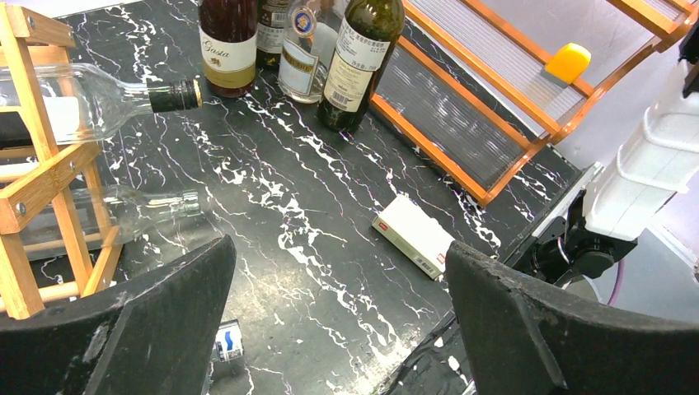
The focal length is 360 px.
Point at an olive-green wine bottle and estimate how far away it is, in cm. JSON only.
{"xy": [374, 16], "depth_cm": 41.2}
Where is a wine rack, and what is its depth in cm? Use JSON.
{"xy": [37, 41], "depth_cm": 26.5}
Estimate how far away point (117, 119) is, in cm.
32.6
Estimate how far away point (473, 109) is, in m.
0.676
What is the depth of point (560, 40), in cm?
62.5
